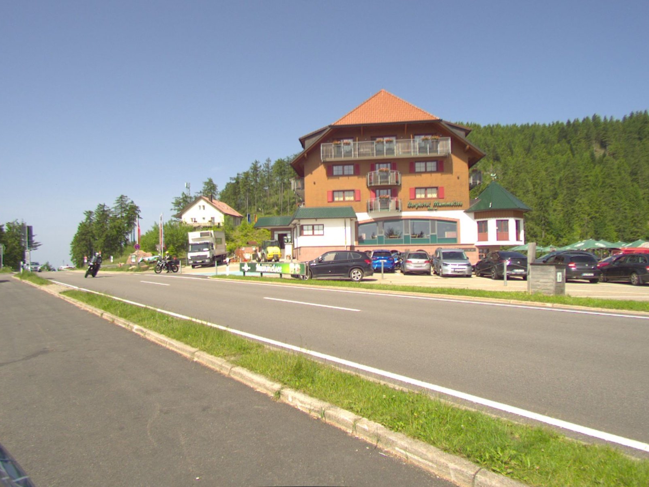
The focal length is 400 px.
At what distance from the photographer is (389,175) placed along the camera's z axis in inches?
1745

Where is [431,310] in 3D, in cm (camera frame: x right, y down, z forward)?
(247, 150, 948)

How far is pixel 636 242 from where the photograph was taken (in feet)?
144

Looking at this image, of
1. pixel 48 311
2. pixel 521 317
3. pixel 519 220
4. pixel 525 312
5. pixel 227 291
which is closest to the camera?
pixel 521 317

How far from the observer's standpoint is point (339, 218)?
44058mm

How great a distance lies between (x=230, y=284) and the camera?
1948 centimetres

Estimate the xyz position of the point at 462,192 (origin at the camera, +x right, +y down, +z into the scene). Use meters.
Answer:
(15.06, -5.43, 44.95)

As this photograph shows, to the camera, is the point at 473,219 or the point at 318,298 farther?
the point at 473,219

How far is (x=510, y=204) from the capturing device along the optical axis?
4279 centimetres

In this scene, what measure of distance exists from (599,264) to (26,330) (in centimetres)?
2258

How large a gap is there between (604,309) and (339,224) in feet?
118

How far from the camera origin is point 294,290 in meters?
15.6

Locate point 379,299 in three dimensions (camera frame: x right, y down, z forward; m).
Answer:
(1.62, 1.61, 12.12)

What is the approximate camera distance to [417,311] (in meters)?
9.35

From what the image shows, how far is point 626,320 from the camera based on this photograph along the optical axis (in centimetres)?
789

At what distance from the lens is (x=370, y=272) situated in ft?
67.7

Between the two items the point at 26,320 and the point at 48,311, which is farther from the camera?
the point at 48,311

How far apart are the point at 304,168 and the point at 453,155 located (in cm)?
1653

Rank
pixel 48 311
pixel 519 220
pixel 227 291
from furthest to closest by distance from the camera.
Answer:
pixel 519 220, pixel 227 291, pixel 48 311

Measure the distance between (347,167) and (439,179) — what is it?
10839 millimetres

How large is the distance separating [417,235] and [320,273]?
32.5 meters

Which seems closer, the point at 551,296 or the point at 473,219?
the point at 551,296

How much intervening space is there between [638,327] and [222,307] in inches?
341
